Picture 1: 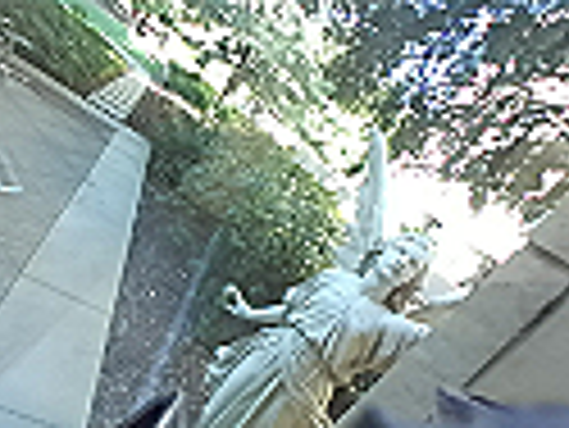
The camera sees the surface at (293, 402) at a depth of 38.6 inches.
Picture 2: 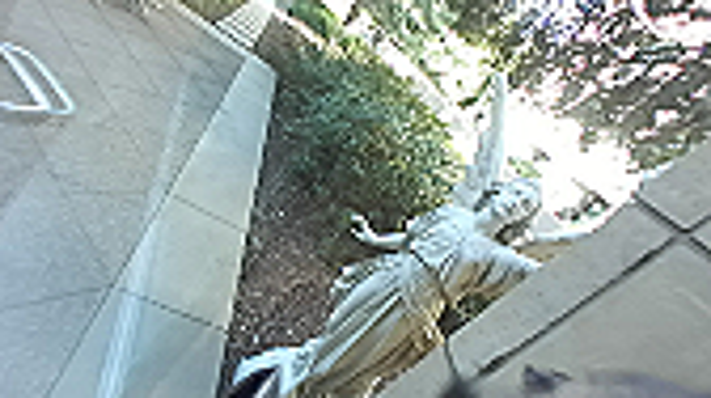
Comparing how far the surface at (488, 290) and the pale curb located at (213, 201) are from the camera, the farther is the pale curb located at (213, 201).
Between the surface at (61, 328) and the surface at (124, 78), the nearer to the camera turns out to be the surface at (61, 328).
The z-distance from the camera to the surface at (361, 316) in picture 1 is 36.7 inches.
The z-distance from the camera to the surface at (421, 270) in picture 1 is 34.9 inches.
